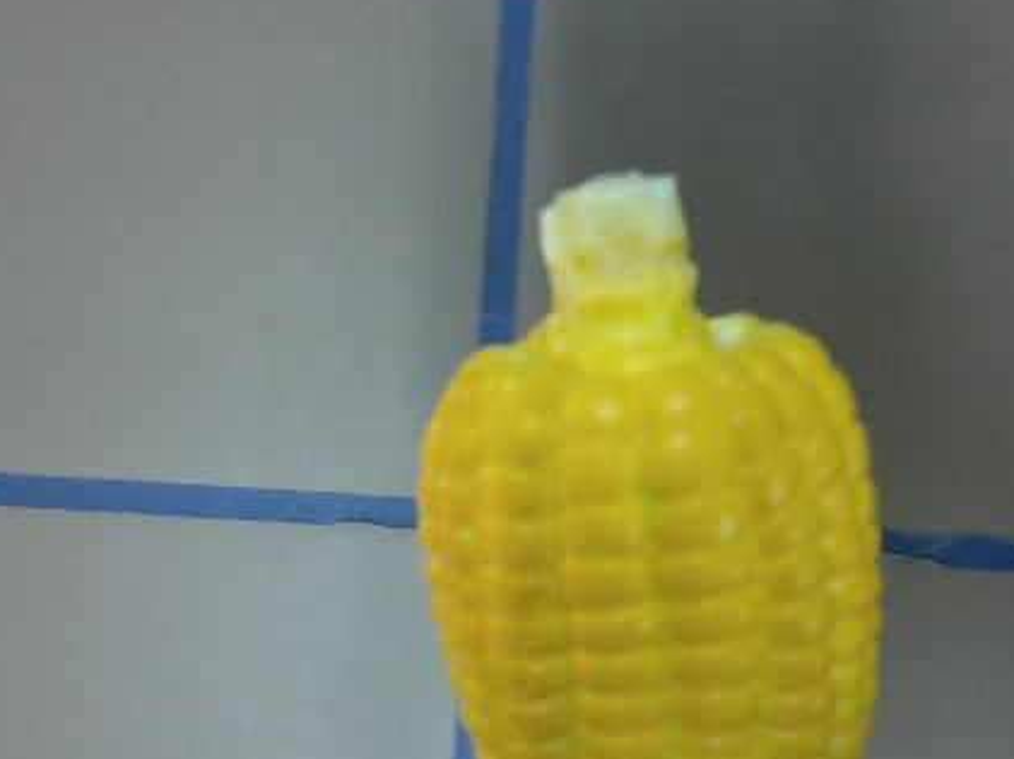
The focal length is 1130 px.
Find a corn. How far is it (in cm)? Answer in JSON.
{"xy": [649, 497], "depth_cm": 11.7}
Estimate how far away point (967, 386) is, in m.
0.335
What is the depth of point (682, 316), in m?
0.123
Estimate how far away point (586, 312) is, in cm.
12.3
